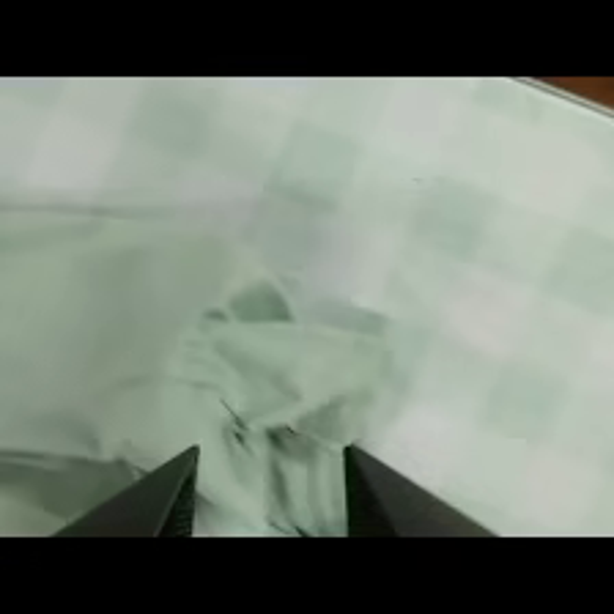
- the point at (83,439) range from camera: 13 inches
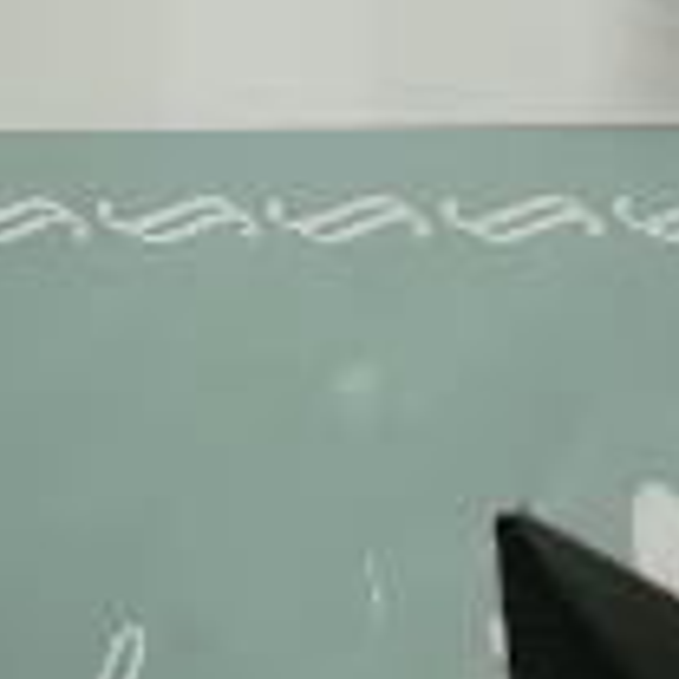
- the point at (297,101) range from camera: 12 inches
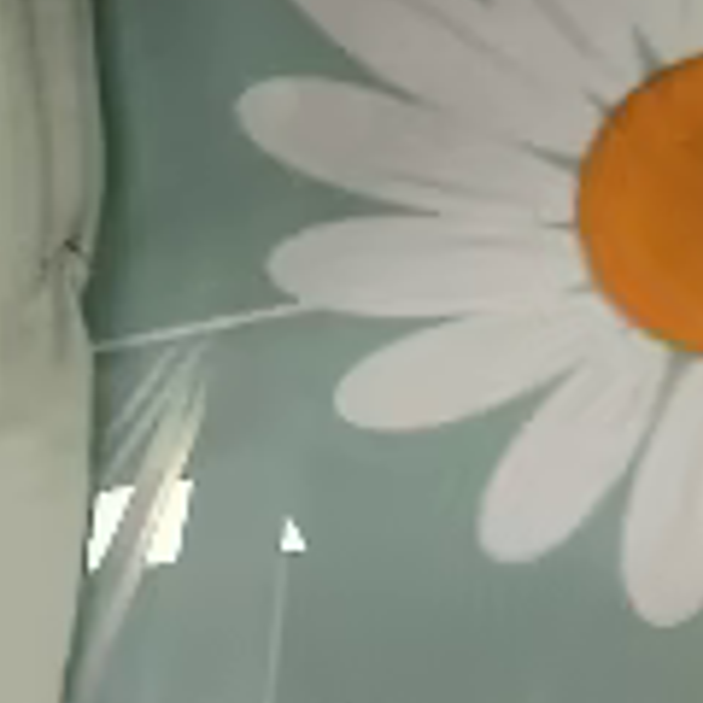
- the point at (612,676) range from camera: 8 inches
